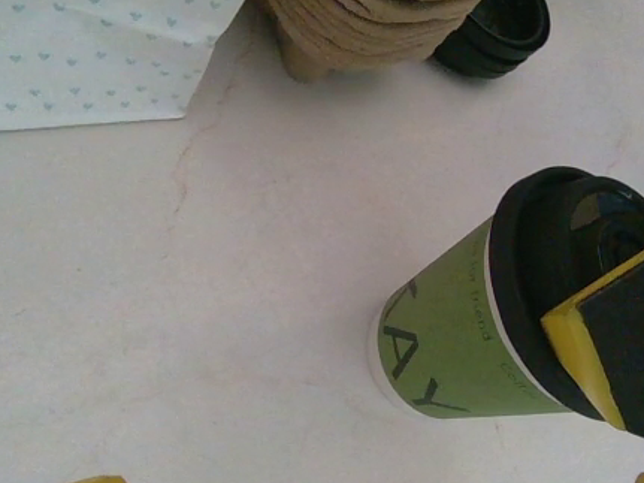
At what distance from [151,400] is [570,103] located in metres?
0.362

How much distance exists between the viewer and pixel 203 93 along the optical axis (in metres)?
0.282

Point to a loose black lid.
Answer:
[498,21]

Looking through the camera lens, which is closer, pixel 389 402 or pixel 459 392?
pixel 459 392

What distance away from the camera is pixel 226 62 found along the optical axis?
29.5 centimetres

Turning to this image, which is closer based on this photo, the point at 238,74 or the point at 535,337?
the point at 535,337

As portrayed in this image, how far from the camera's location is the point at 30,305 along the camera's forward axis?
214 mm

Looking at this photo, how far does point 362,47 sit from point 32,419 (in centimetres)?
19.5

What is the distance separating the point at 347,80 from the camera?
329 millimetres

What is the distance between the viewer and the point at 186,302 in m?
0.240

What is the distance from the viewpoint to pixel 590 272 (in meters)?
0.178

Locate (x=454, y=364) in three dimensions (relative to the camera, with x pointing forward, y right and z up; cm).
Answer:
(21.0, 4.9, -4.5)

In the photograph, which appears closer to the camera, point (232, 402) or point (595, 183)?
point (595, 183)

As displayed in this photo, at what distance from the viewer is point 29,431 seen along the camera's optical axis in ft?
0.651

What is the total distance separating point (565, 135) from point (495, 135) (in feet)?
0.243

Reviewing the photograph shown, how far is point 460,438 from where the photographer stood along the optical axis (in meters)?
0.274

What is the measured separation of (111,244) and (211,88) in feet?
0.303

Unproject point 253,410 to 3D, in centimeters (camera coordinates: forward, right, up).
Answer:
(23.5, -2.8, -6.8)
